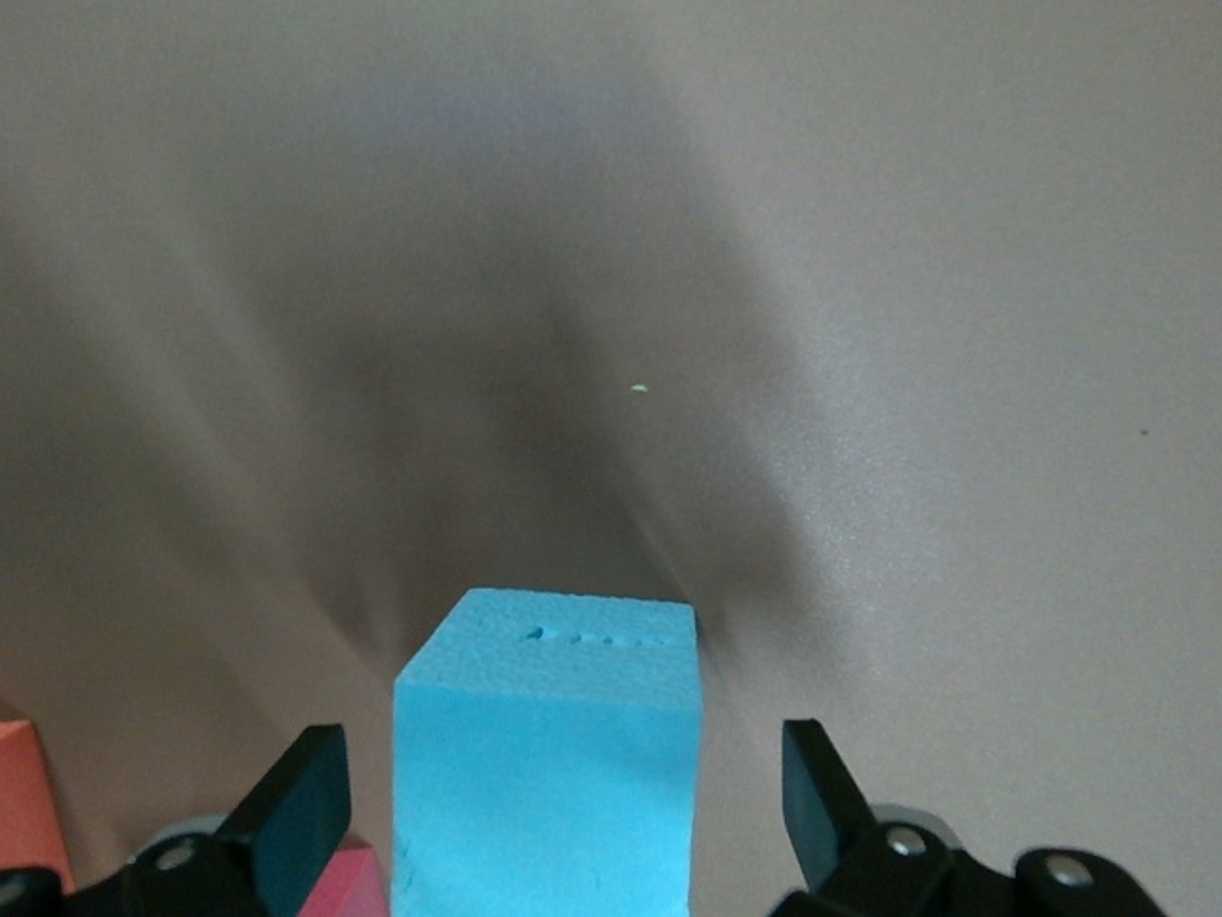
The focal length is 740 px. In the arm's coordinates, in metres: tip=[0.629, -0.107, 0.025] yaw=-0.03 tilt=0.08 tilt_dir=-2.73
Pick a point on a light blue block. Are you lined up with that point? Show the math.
Light blue block: pixel (543, 755)
Going straight down, the gripper lands at: (566, 730)
Offset right in the picture ≈ 0.001 m
Offset up in the picture ≈ 0.013 m, ignoring height (the point only appears below the landing spot because of the viewpoint)
Picture right, in the arm's axes = (cos(yaw), sin(yaw)) = (cos(-0.03), sin(-0.03)) = (1.000, -0.030)
Picture up, in the arm's axes = (-sin(yaw), cos(yaw)) = (0.030, 1.000)
Move = offset right × picture right + offset up × picture up = 0.001 × (1.000, -0.030) + 0.013 × (0.030, 1.000) = (0.001, 0.013) m
New position = tip + move = (0.629, -0.107) + (0.001, 0.013) = (0.630, -0.094) m
Distance to move = √(0.001² + 0.013²) = 0.013 m
Lined up (within 0.02 m)? 0.013 < 0.02, so yes
